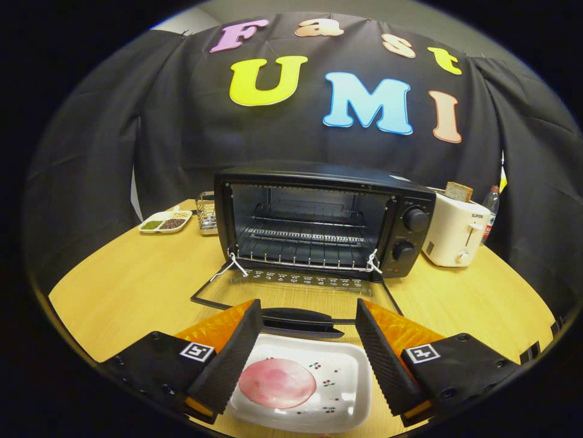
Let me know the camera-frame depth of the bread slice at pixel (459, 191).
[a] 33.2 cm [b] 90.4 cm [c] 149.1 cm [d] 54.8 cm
[a] 33.2 cm
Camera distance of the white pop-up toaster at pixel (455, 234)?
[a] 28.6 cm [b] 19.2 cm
[a] 28.6 cm
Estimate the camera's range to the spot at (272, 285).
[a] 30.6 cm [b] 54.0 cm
[a] 30.6 cm
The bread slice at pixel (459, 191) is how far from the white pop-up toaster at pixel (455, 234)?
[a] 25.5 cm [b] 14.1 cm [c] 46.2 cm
[b] 14.1 cm
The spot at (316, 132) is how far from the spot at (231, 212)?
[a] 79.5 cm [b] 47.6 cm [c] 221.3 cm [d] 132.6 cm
[b] 47.6 cm
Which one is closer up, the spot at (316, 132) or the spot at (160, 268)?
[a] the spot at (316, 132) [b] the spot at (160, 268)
[b] the spot at (160, 268)
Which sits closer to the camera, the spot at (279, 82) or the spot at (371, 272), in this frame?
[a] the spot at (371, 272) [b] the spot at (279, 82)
[a] the spot at (371, 272)
